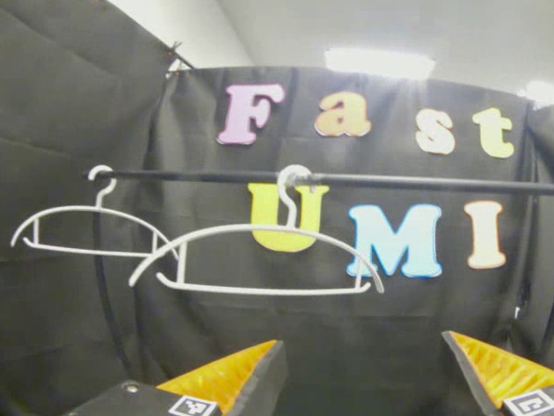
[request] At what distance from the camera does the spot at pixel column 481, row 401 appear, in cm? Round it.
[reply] approx. 7 centimeters
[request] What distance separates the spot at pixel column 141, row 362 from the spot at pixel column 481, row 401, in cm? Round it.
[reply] approx. 147 centimeters
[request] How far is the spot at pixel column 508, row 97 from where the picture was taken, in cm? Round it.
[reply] approx. 87 centimeters
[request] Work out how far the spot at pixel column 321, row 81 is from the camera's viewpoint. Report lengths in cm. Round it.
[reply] approx. 128 centimeters
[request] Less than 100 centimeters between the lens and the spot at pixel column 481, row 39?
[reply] no
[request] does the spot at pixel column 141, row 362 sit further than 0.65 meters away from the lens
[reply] yes
